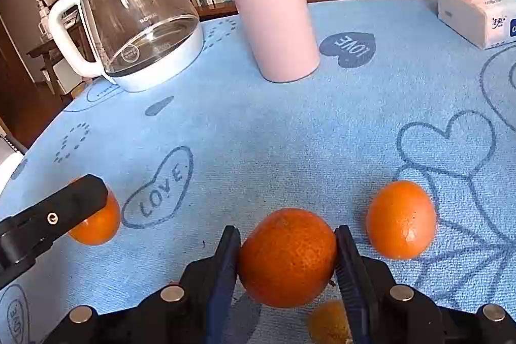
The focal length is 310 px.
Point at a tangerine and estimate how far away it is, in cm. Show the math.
Location: (288, 253)
Edges: (240, 252), (334, 263)
Apparent span = sqrt((334 - 240)^2 + (263 - 252)^2) = 95 px
Physical span ≈ 3.3 cm
Distance = focal length * physical span / apparent span = 310 * 3.3 / 95 = 10.8 cm
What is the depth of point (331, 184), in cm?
20.1
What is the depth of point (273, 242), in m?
0.102
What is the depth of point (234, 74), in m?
0.331
